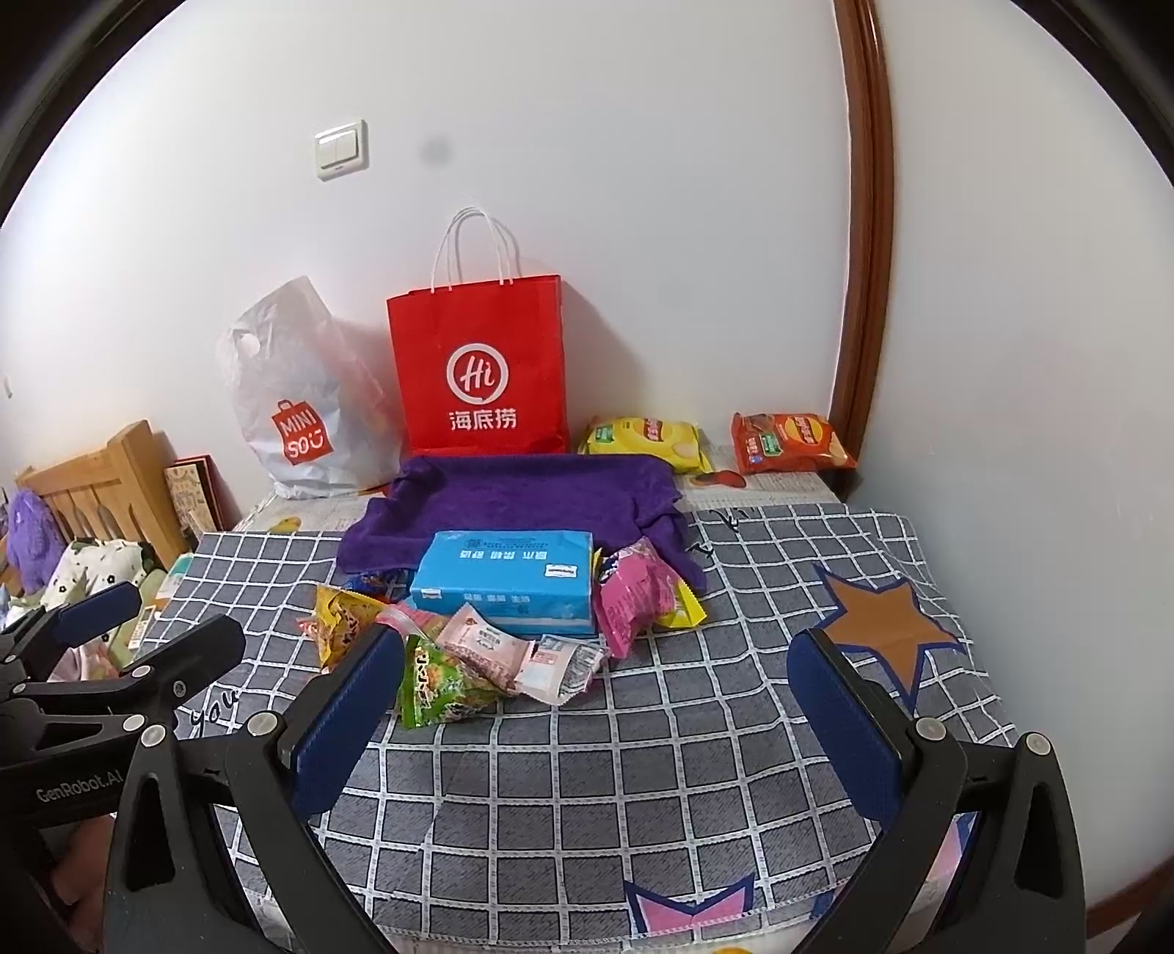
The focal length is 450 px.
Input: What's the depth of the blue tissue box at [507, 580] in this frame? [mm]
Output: 363 mm
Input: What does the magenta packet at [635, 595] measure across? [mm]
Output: 78 mm
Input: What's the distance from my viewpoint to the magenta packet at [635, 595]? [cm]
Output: 34.8 cm
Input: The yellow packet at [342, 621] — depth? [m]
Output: 0.307 m
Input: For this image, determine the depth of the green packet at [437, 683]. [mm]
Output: 283 mm
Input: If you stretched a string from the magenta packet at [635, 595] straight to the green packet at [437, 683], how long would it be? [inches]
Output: 6.5 in
